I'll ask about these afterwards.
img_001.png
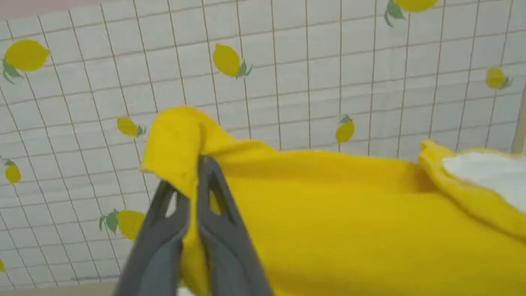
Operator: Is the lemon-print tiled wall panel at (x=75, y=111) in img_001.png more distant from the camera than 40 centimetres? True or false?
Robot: True.
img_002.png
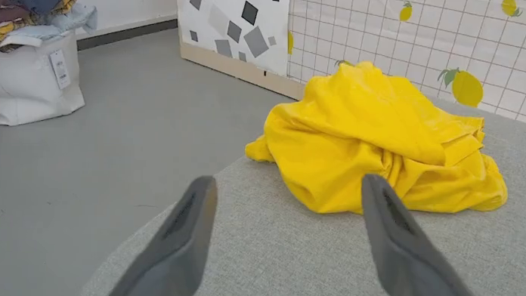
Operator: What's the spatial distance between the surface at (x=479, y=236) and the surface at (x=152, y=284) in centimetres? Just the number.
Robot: 28.4
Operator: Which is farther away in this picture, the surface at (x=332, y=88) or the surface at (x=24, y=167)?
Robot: surface at (x=24, y=167)
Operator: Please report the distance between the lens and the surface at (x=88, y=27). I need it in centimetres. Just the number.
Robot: 122.1
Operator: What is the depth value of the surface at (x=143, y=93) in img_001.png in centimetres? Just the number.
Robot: 56.6
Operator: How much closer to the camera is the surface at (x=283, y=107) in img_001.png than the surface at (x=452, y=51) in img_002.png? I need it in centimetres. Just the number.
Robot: 31.2
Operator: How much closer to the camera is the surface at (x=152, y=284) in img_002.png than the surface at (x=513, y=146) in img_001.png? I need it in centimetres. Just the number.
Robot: 64.6
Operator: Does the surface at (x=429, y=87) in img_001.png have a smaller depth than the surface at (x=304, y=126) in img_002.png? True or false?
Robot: False.
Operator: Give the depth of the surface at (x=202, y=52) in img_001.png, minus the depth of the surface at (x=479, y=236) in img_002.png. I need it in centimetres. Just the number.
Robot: 27.9
